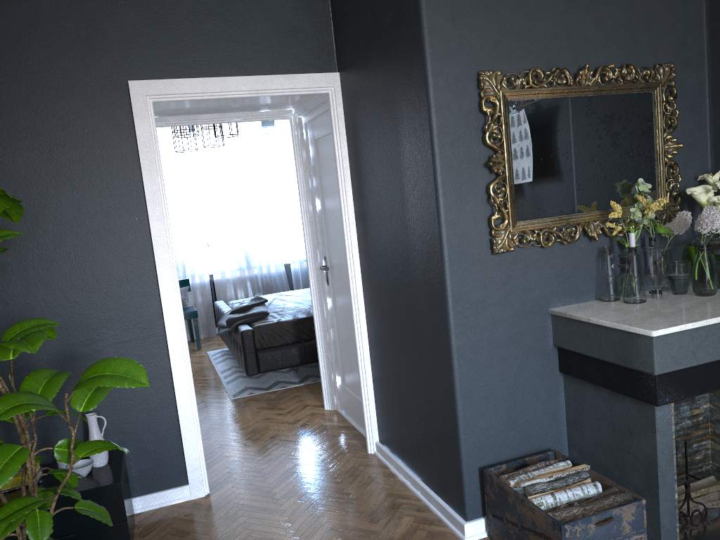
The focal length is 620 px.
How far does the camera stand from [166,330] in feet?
11.0

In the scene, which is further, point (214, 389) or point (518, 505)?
point (214, 389)

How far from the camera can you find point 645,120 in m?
2.90

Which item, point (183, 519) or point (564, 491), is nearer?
point (564, 491)

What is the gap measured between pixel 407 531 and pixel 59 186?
2.41 meters

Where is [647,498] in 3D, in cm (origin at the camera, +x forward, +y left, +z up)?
(249, -115, -87)

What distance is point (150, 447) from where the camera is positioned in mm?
3414

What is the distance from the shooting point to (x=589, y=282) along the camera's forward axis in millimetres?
2900

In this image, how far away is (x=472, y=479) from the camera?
9.13ft

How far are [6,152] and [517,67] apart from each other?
96.7 inches

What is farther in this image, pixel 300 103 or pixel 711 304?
pixel 300 103

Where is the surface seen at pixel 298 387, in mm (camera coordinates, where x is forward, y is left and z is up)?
(5382, 531, -931)

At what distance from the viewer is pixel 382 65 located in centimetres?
295

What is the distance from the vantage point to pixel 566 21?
2735 millimetres

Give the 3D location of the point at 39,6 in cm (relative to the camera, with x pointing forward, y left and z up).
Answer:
(305, 157, 134)

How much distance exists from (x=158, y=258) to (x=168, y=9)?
130cm

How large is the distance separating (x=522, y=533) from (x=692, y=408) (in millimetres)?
1252

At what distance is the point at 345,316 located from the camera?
4.22 meters

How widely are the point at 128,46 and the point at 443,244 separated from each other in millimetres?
1948

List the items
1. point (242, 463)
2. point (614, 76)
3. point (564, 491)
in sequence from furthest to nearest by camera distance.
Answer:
point (242, 463)
point (614, 76)
point (564, 491)

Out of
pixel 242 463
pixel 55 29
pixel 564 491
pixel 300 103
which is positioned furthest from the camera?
pixel 300 103

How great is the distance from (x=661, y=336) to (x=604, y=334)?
0.26 metres

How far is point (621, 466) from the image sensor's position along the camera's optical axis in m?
2.60
